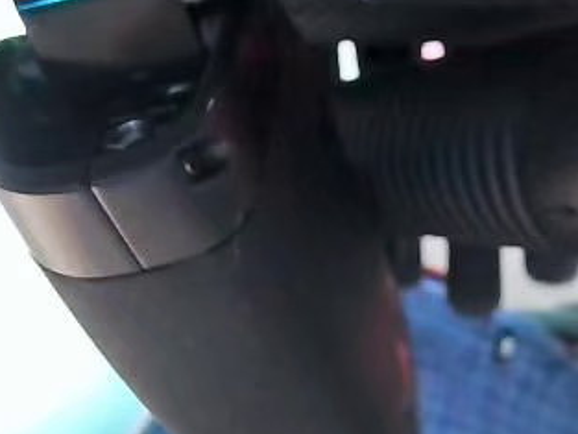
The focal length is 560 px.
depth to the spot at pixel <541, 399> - 10.6 in
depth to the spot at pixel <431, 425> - 9.4 in
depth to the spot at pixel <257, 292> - 2.5 in
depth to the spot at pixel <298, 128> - 2.6 in
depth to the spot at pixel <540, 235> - 2.4 in
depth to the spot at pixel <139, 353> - 2.8 in
